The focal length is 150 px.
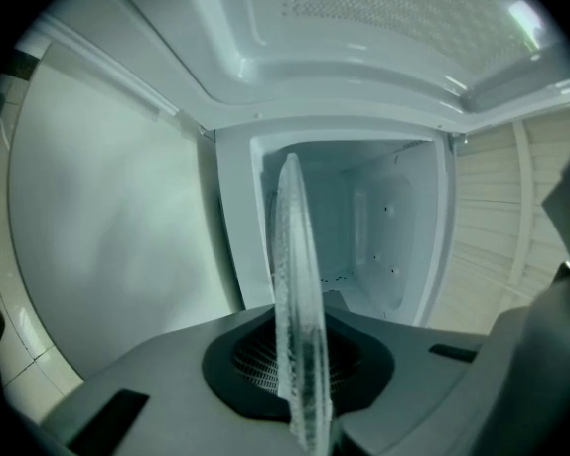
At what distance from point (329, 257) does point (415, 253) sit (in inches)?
9.63

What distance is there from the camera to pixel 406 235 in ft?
0.535

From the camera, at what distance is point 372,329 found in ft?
0.193

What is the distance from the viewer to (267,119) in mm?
97

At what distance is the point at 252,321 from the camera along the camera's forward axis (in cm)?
7.7

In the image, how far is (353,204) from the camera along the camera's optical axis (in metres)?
0.328

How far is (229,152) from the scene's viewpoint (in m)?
0.103

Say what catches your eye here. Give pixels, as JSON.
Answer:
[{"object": "clear glass turntable plate", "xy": [298, 307]}]

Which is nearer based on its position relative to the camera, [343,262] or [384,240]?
[384,240]

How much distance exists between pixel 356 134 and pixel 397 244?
6.55 inches

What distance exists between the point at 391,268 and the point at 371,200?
0.428ft

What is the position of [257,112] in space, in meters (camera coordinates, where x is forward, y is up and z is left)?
(0.089, 0.079, 0.020)

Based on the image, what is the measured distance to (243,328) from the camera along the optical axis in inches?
2.76

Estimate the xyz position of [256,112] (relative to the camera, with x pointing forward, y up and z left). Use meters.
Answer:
(0.088, 0.079, 0.020)

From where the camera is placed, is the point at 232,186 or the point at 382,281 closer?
the point at 232,186

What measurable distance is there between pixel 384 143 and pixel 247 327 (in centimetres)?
21.1

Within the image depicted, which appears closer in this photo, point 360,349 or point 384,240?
point 360,349

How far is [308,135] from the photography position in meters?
0.114
